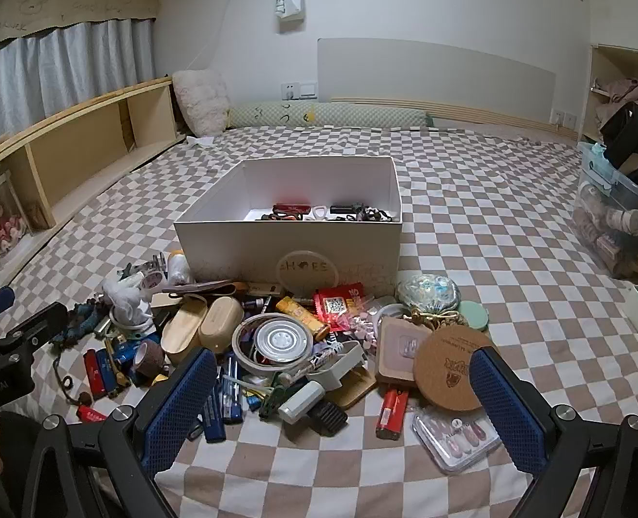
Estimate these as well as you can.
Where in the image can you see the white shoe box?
(288, 240)

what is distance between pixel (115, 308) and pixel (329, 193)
44.5 cm

